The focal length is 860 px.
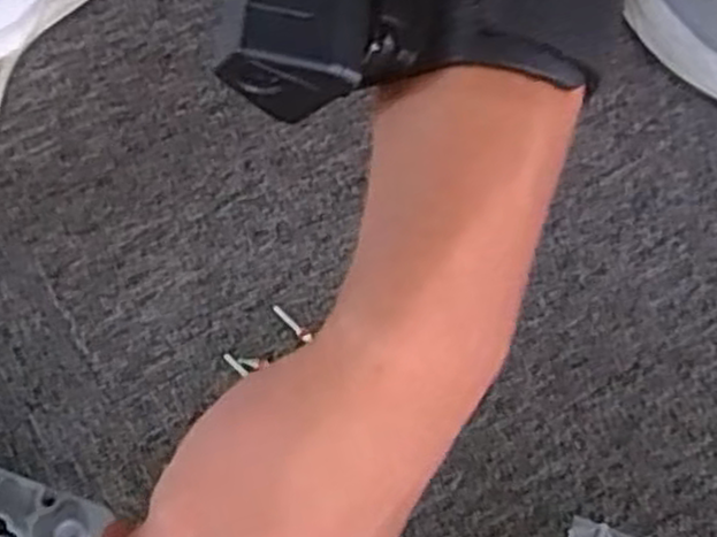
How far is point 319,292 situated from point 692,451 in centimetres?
18.0

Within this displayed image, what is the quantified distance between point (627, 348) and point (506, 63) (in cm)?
22.8

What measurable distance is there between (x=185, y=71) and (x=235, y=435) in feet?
0.947

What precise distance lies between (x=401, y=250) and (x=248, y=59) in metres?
0.057

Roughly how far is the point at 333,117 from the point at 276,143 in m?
0.032

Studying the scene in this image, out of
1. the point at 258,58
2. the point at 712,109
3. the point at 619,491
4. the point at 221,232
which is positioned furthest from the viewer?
the point at 712,109

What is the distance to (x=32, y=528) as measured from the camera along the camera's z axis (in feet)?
1.011

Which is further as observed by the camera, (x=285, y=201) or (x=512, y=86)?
(x=285, y=201)

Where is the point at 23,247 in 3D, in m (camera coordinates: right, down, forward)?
(-0.160, -0.010, 0.404)

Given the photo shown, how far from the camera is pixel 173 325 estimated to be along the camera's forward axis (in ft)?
1.283

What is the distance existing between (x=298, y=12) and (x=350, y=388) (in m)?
0.088

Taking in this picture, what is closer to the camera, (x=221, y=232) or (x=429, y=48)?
(x=429, y=48)

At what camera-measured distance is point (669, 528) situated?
1.201 ft

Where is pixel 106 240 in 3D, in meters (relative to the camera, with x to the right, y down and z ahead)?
(-0.121, -0.013, 0.408)

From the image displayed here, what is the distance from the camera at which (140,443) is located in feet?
1.201

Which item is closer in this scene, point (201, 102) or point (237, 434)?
point (237, 434)

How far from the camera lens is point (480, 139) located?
0.205 meters

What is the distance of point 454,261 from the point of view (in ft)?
0.657

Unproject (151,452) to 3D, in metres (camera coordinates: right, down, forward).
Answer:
(-0.091, 0.080, 0.364)

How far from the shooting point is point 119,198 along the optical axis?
42.0 cm

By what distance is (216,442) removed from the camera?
0.211 metres

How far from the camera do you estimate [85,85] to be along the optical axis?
1.470 feet

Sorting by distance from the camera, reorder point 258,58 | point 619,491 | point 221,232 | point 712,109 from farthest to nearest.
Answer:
1. point 712,109
2. point 221,232
3. point 619,491
4. point 258,58
